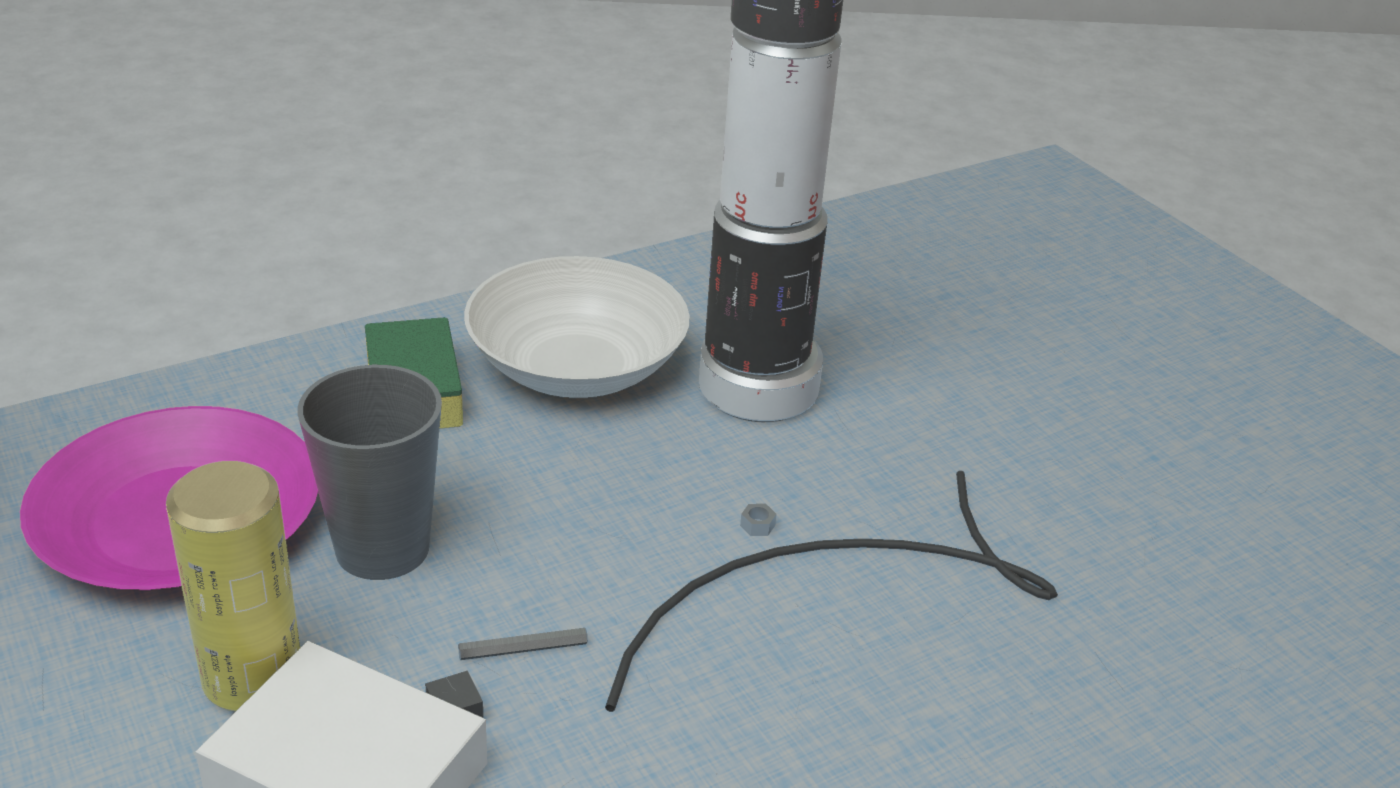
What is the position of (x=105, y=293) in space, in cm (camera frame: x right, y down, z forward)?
(-95.1, -16.1, 239.8)

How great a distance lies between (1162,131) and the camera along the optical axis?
312.0cm

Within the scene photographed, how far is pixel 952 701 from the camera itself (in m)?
0.830

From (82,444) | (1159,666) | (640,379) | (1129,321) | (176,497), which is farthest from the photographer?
(1129,321)

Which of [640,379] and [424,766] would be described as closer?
[424,766]

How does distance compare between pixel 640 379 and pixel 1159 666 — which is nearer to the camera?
pixel 1159 666

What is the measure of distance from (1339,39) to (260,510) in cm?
347.9

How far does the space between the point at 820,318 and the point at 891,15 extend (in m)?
2.581

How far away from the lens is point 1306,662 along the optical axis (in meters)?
0.871

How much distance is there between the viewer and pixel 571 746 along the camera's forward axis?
0.788m

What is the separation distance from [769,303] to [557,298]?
200 mm

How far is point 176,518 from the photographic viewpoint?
2.361 ft

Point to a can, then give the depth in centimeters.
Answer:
(763, 294), 96.8 centimeters

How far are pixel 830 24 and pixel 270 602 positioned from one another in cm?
45.2

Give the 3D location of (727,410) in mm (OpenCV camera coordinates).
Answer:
(19, 11, 1025)

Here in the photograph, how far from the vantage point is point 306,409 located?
0.842 meters

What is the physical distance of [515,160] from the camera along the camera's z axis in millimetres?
2847

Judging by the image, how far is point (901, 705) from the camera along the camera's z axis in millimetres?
825
